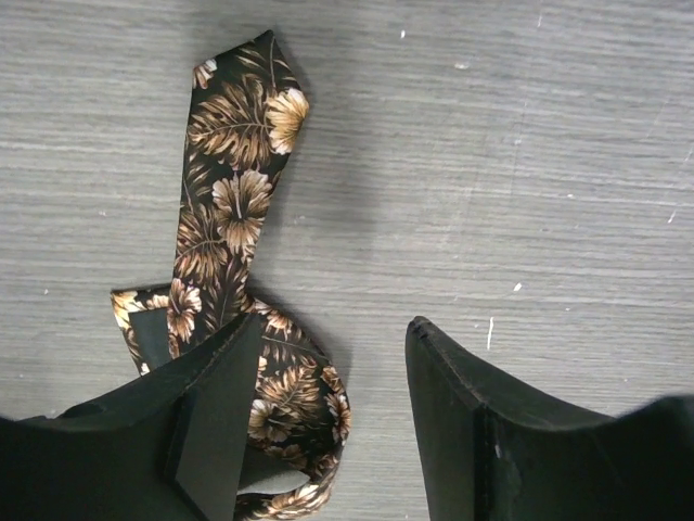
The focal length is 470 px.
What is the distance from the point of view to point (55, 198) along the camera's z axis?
167mm

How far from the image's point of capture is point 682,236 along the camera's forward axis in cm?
18.6

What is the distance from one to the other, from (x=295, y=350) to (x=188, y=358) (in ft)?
0.31

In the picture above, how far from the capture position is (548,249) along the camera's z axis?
7.32 inches

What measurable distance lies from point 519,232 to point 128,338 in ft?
0.54

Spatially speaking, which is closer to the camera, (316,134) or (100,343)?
(316,134)

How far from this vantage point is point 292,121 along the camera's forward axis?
0.502 ft

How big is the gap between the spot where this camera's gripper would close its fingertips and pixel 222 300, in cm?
4.6

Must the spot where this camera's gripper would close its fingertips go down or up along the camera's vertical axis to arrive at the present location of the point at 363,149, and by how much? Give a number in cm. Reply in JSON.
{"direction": "up", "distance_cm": 5.9}

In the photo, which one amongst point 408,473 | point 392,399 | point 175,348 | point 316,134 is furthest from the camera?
point 408,473

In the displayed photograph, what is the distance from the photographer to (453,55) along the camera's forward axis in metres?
0.15

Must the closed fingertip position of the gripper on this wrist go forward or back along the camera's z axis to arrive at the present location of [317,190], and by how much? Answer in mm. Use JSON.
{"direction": "forward", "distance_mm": 21}

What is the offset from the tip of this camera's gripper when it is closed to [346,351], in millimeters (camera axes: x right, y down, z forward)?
(5, 20, 57)

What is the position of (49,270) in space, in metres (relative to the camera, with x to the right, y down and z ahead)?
(-0.117, 0.004, 0.181)

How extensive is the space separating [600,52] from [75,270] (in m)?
0.20

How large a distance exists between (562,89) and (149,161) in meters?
0.14

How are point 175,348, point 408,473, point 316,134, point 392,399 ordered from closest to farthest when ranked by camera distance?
1. point 316,134
2. point 175,348
3. point 392,399
4. point 408,473

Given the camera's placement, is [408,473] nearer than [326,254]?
No

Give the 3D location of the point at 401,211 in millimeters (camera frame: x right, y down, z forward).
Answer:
(20, -18, 176)

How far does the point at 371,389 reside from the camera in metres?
0.22

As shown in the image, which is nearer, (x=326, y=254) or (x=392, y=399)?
(x=326, y=254)

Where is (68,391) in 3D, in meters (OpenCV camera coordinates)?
(-0.128, 0.060, 0.211)

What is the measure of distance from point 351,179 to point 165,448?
0.12 m

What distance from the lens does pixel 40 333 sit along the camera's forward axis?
195mm

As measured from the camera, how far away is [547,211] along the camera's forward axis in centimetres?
17.8

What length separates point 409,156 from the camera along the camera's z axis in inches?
6.53

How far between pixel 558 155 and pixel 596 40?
0.123 feet
